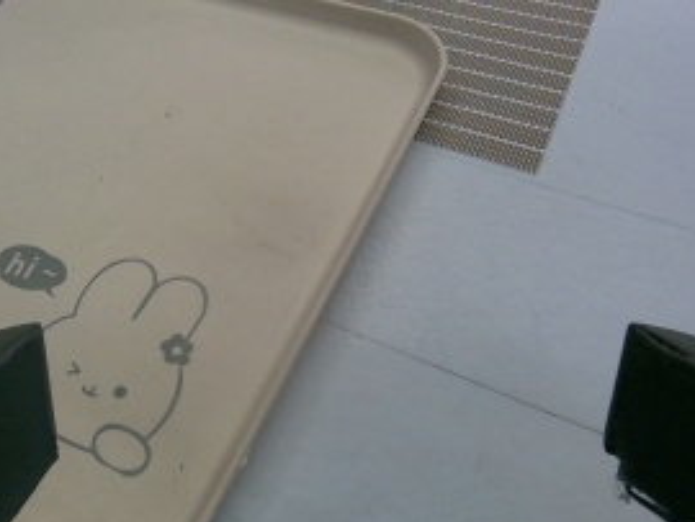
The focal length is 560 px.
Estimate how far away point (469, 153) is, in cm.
23.3
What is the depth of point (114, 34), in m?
0.289
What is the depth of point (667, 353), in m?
0.081
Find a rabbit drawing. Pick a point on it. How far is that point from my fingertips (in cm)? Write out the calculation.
Where the fingertips would meet: pixel (321, 340), depth ≈ 11.2 cm
Rabbit drawing: pixel (124, 374), depth ≈ 19.4 cm
Ahead = object depth - fingertip depth = 19.4 - 11.2 = 8.2 cm
Right of the fingertips ≈ -6.2 cm
Down from the fingertips ≈ 1.6 cm
Distance = √(ahead² + right² + down²) = √(8.2² + (-6.2)² + 1.6²) = 10.4 cm
